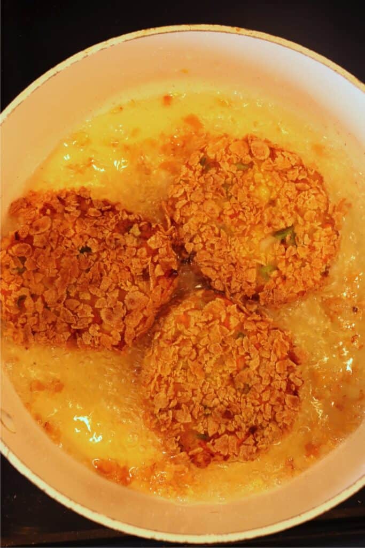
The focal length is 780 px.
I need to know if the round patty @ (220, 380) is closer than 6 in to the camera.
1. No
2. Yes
1
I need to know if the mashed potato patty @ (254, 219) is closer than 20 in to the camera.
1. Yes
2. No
1
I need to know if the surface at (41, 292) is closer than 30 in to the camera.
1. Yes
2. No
1
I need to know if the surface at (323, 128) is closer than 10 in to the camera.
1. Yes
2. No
2
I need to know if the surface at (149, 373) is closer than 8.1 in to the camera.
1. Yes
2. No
2
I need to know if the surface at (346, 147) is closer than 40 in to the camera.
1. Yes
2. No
1
